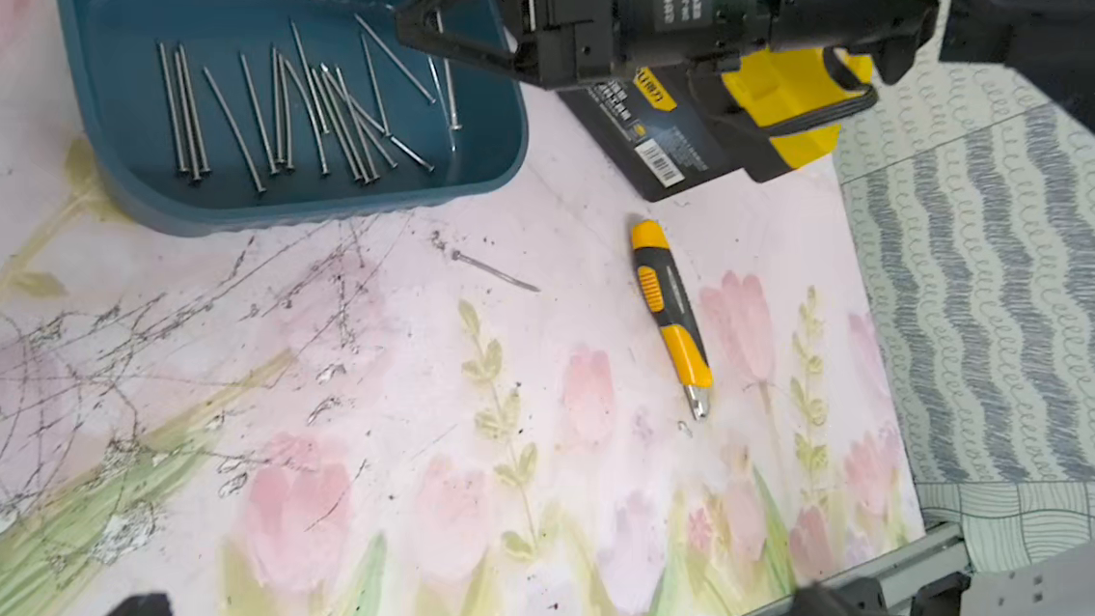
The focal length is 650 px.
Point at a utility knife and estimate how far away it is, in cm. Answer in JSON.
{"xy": [672, 321], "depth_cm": 51.9}
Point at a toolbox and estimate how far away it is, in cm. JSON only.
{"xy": [759, 98], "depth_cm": 42.8}
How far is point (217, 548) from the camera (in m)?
0.313
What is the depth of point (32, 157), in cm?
30.9
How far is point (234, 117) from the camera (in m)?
0.368
